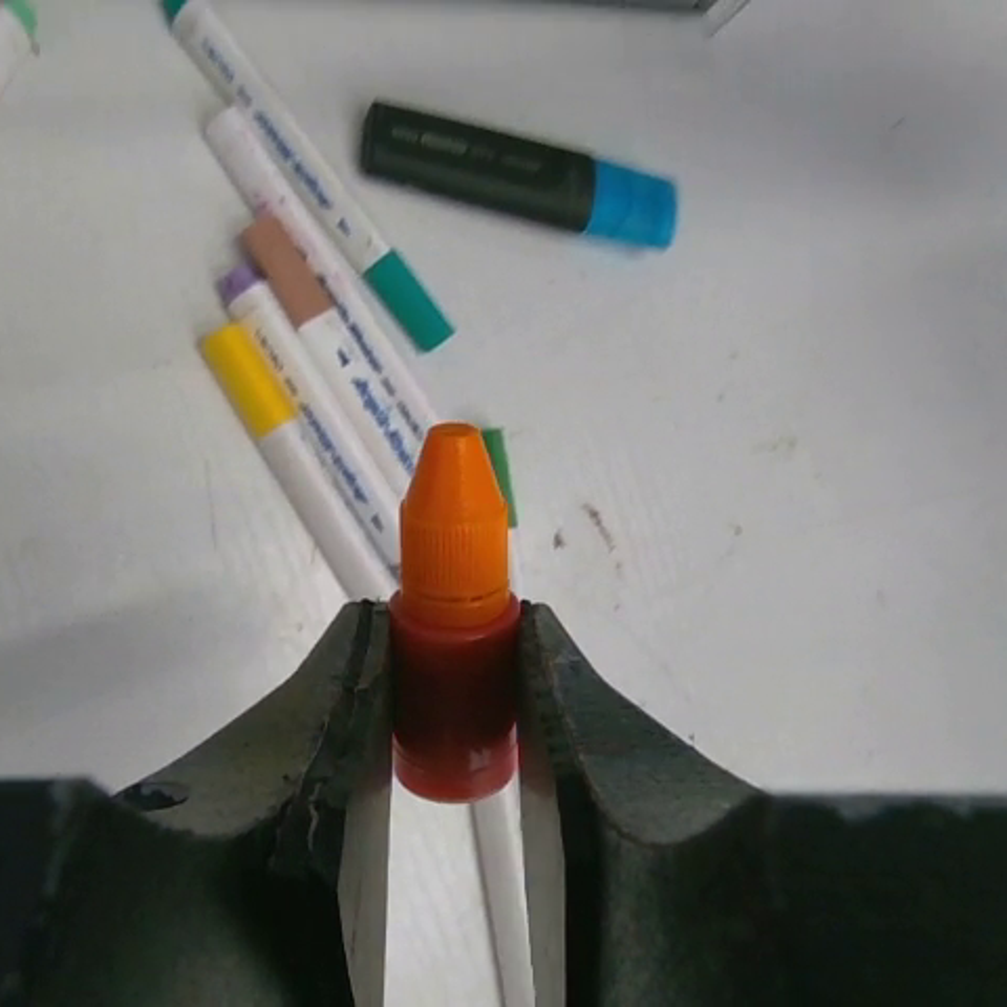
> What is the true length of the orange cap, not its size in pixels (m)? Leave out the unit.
0.028
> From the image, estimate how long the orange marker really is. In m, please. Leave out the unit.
0.056
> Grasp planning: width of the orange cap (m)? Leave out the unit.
0.014
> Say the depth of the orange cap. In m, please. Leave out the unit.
0.122
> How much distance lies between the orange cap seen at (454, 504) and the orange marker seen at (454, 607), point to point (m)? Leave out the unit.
0.014
